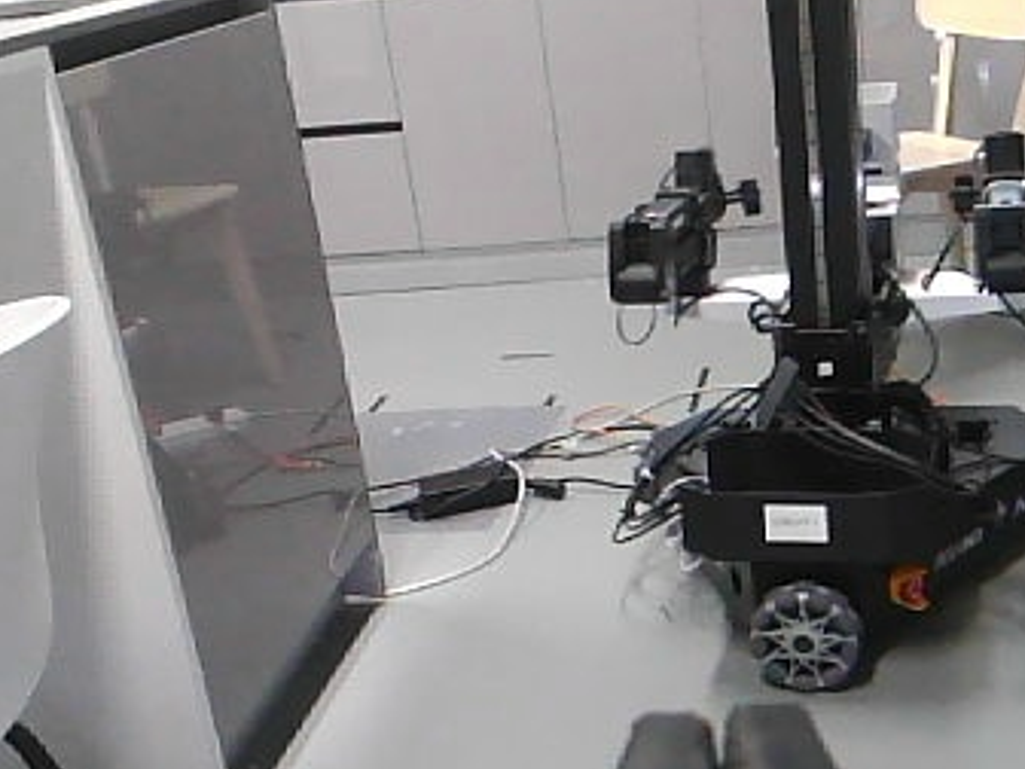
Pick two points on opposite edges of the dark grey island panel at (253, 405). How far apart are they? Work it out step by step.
Actual span ≈ 87.9 cm
Opposite edges: (164, 44), (320, 678)
Span in pixels = √((320 - 164)² + (678 - 44)²) = 653 px
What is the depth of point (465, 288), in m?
4.21
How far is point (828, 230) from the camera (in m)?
2.09
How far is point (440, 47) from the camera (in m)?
3.99
